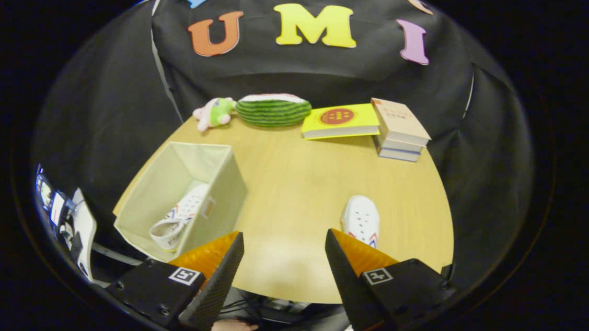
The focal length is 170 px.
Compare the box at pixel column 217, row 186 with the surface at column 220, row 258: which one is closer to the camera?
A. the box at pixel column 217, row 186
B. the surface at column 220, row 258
B. the surface at column 220, row 258

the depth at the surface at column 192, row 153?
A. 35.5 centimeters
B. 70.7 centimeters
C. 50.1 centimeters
A. 35.5 centimeters

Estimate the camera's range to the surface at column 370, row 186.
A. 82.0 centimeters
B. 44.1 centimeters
B. 44.1 centimeters

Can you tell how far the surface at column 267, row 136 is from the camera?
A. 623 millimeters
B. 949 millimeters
A. 623 millimeters

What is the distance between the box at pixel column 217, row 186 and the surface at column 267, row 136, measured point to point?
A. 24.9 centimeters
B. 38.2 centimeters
B. 38.2 centimeters

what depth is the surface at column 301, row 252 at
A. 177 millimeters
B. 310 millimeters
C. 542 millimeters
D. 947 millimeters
B. 310 millimeters

